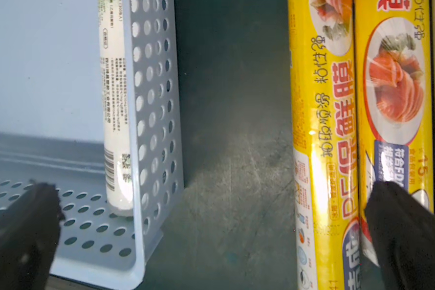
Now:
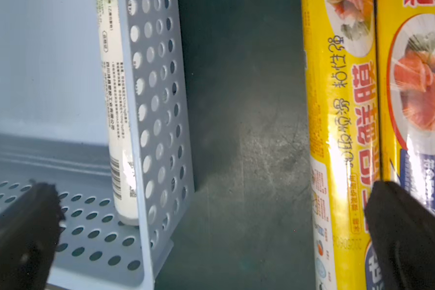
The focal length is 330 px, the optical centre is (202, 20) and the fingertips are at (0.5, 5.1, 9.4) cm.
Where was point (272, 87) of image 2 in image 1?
[259, 86]
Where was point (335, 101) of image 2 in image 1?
[316, 95]
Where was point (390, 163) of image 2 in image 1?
[366, 154]
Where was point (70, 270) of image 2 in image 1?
[63, 258]
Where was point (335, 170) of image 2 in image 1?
[316, 160]
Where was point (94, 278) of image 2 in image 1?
[85, 264]
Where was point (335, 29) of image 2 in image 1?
[317, 29]
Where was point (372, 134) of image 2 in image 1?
[350, 127]
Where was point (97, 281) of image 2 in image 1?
[88, 266]
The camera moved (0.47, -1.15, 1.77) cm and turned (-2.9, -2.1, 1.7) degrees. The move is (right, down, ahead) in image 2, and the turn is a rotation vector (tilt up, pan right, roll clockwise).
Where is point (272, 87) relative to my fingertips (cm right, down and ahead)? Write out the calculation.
Match in image 1: (259, 86)
Lens distortion: small
Corrected for the turn = (259, 86) rotated by (2.9, 2.1, -1.7) degrees = (273, 67)
Shift in y = 67 − 87 = -20 px
Pixels from centre = 67 − 20 = 47 px
Depth = (focal length × move down − pixels from centre × move ahead) / shift = (330 × (-1.15) − 47 × 1.77) / (-20) = (-379.5 − 83.19) / (-20) = -462.69 / (-20) = 23.1 cm
Right of the camera ≈ 4.9 cm
Down from the camera ≈ 4.4 cm
Offset = (right, down, depth) − fingertips = (4.9, 4.4, 23.1) − (0.5, 5.1, 9.4) = (4.4, -0.7, 13.7) cm
Is that point where the fingertips would close? no
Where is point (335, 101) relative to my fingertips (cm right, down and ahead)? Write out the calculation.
Match in image 1: (316, 95)
Lens distortion: small
Corrected for the turn = (316, 95) rotated by (2.9, 2.1, -1.7) degrees = (330, 75)
Shift in y = 75 − 101 = -26 px
Pixels from centre = 75 − 20 = 55 px
Depth = (focal length × move down − pixels from centre × move ahead) / shift = (330 × (-1.15) − 55 × 1.77) / (-26) = (-379.5 − 97.35) / (-26) = -476.85 / (-26) = 18.3 cm
Right of the camera ≈ 7.3 cm
Down from the camera ≈ 4.2 cm
Offset = (right, down, depth) − fingertips = (7.3, 4.2, 18.3) − (0.5, 5.1, 9.4) = (6.8, -0.9, 8.9) cm
Is that point where the fingertips would close? no
